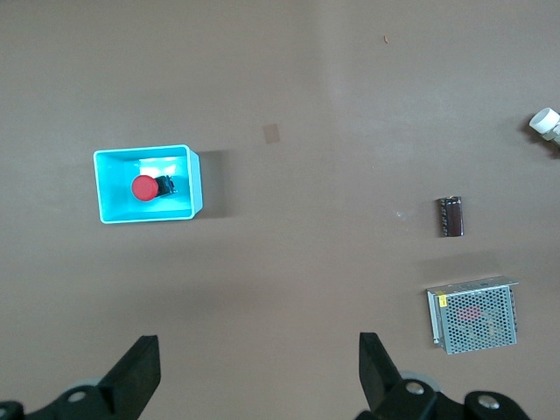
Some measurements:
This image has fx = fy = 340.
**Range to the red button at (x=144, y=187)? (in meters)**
0.489 meters

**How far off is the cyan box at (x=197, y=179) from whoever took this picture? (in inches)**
21.3 inches

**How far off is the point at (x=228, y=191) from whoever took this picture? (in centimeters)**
56.2 centimeters

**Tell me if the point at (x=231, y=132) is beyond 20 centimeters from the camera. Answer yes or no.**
Yes

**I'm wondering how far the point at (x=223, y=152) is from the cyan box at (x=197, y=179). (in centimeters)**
6.3 centimeters

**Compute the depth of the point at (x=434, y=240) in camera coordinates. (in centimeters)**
55.6 centimeters

